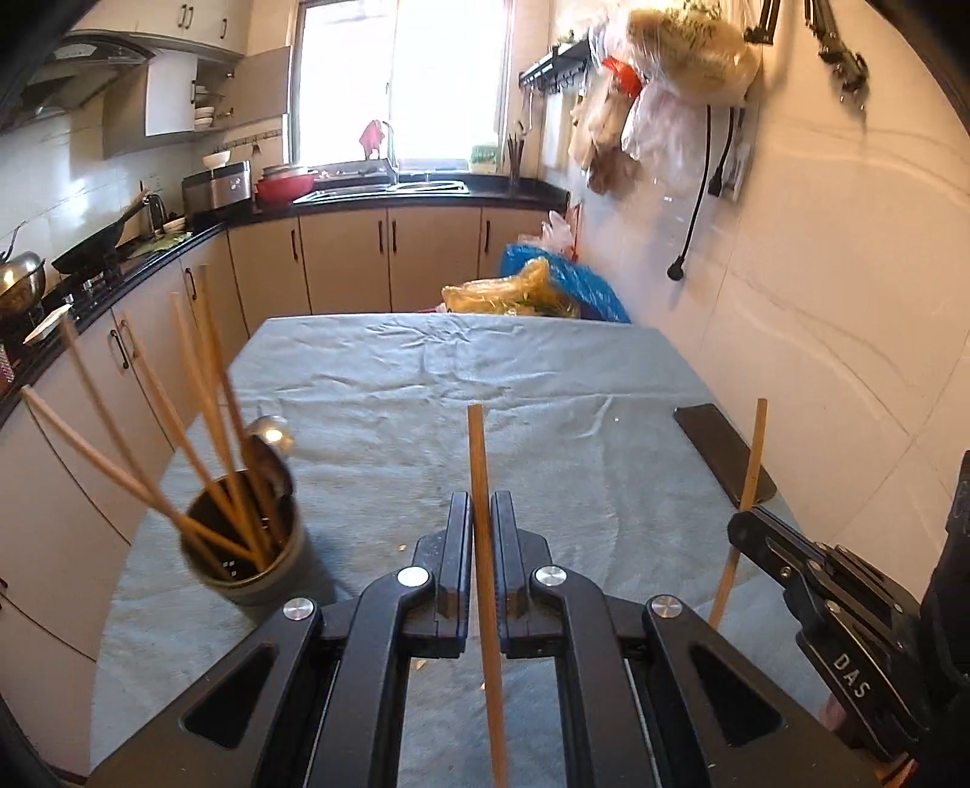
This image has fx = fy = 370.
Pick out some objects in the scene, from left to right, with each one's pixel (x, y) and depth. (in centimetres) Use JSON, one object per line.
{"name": "metal pot", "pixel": [272, 173], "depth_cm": 130.1}
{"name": "metal ladle", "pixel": [275, 431], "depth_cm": 21.2}
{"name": "red bowl", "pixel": [278, 191], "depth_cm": 133.1}
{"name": "metal sink", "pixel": [456, 186], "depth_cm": 145.1}
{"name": "yellow plastic bag", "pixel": [531, 291], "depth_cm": 92.2}
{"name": "white plastic bag", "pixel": [557, 237], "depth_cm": 118.5}
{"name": "blue plastic bag", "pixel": [576, 280], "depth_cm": 93.8}
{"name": "white plastic bag", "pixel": [664, 133], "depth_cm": 52.5}
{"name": "black smartphone", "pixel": [725, 453], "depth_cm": 38.3}

